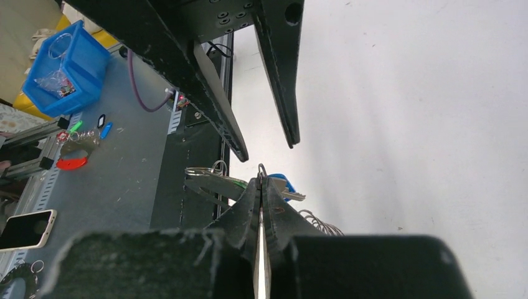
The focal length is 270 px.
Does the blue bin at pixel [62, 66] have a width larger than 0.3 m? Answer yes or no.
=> no
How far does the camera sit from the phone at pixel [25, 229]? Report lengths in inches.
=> Its depth is about 23.2 in.
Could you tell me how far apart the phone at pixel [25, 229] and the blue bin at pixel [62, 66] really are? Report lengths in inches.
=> Around 15.6 in.
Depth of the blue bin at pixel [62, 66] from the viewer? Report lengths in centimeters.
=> Roughly 67.1 cm from the viewpoint.
